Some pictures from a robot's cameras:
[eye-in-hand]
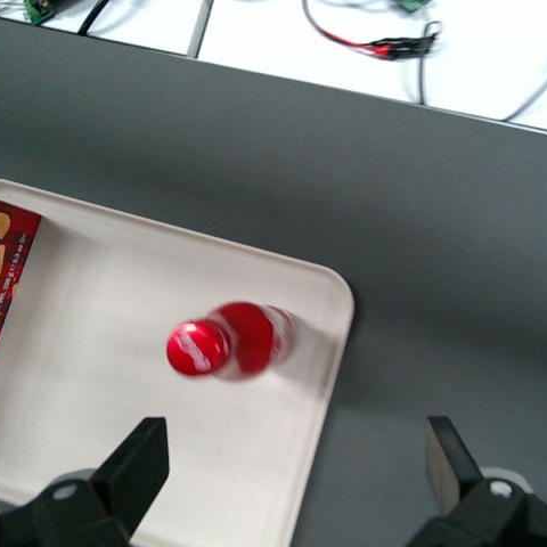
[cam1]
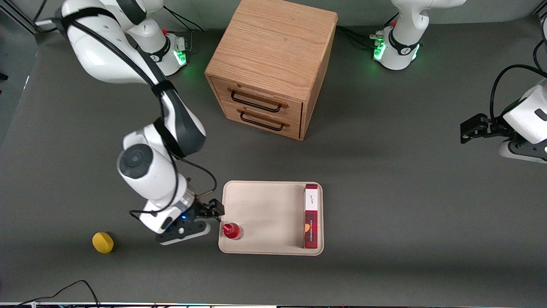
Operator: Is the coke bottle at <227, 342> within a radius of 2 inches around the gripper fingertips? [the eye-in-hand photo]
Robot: no
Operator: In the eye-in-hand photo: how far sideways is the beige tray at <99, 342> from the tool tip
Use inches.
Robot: The off-center distance of the beige tray at <99, 342> from the gripper centerline is 7.5 inches to the left.
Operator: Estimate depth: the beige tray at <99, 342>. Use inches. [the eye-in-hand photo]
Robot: The depth of the beige tray at <99, 342> is 15.5 inches.
